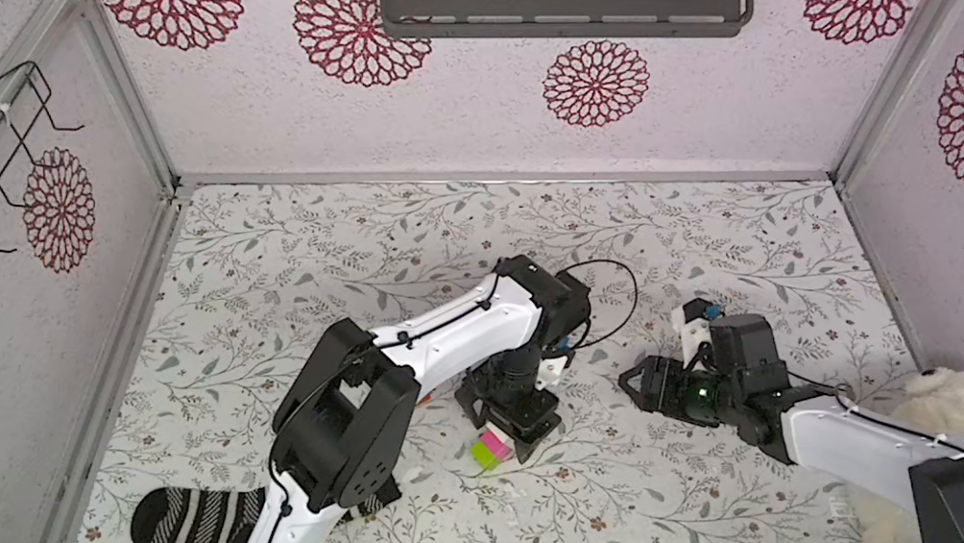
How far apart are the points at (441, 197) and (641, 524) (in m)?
0.606
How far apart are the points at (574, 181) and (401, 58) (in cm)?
37.3
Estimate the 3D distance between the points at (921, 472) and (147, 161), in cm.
117.5
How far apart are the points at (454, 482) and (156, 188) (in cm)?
75.6
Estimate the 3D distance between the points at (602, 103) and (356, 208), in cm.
44.5
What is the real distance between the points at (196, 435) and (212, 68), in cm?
55.2
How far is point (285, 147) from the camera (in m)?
1.232
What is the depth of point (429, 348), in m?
0.593
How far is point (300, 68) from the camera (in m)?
1.111
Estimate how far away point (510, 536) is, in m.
0.861
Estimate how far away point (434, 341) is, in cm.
60.0
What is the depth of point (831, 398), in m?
0.663
